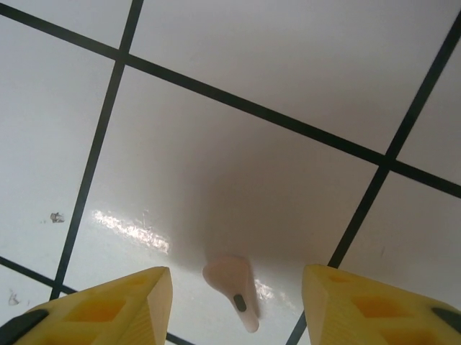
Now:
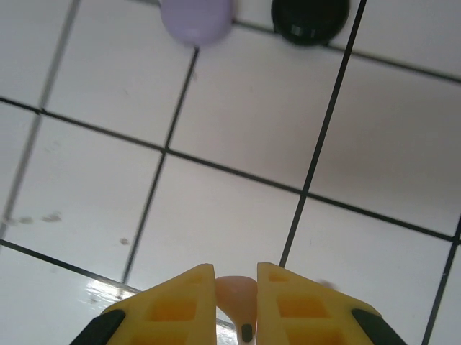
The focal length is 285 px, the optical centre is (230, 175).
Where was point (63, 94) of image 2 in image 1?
out of view
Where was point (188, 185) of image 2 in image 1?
[165, 130]
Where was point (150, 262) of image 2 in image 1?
[100, 255]
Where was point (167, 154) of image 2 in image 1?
[127, 66]
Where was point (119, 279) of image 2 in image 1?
[52, 275]
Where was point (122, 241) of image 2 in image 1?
[54, 217]
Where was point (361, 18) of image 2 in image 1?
out of view
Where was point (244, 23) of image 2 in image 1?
out of view
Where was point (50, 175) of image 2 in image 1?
out of view
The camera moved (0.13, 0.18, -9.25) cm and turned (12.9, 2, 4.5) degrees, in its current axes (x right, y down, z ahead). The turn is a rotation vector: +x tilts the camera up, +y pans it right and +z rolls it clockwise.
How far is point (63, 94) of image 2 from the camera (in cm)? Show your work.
In image 1: out of view, so can't triangulate
Depth ≈ 20.7 cm
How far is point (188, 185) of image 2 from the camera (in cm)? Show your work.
In image 1: (165, 130)
Lens distortion: small
Without the rotation = (165, 130) rotated by (-12.9, -2, -4.5) degrees = (154, 200)
Parallax in x = 154 - 188 = -34 px
Pixels from centre = 154 - 230 = -76 px
Depth = (focal length · move right - pixels from centre · move ahead) / parallax = (285 · 0.13 - (-76) · (-9.25)) / (-34) = (37.05 - 703) / (-34) = -665.95 / (-34) = 19.6 cm
